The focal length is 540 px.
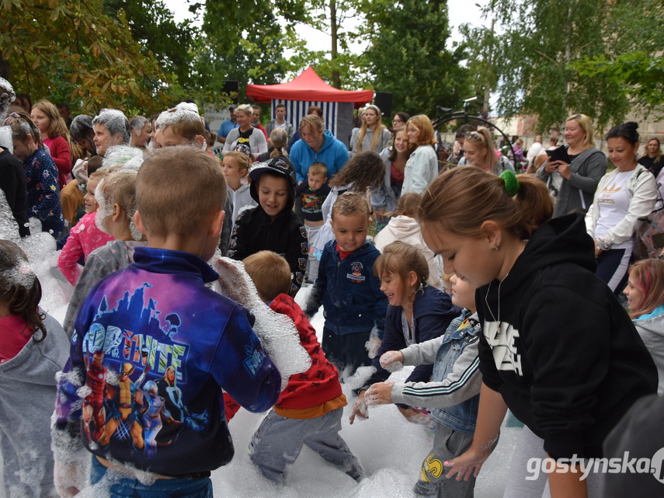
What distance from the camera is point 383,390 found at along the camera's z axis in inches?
86.5

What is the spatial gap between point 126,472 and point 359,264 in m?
1.99

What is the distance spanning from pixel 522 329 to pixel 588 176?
4.17 meters

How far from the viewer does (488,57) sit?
77.5 ft

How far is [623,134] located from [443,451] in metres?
3.25

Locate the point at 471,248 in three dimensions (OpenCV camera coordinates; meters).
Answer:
(0.40, 0.00, 1.56)

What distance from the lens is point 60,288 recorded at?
417cm

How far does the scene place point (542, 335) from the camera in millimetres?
1351

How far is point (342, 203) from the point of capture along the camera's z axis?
329 cm

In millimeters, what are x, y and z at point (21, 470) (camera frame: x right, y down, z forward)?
(-1306, 931, 2275)

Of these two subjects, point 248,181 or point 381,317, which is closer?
point 381,317

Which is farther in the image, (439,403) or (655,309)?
(655,309)

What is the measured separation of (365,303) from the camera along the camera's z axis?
11.1 feet

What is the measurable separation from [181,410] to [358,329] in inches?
78.6

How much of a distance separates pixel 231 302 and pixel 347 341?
2.01 meters

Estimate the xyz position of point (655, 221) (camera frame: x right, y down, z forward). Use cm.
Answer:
(260, -22, 438)

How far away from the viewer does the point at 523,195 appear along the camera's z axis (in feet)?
5.22

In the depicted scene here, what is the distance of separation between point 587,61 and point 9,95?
4.99 metres

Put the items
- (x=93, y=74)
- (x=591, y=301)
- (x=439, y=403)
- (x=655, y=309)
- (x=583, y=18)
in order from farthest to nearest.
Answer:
(x=583, y=18), (x=93, y=74), (x=655, y=309), (x=439, y=403), (x=591, y=301)

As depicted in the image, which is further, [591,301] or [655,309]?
[655,309]

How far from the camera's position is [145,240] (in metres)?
2.59

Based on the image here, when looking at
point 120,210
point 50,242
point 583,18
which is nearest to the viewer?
point 120,210

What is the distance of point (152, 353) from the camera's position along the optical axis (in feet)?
4.85
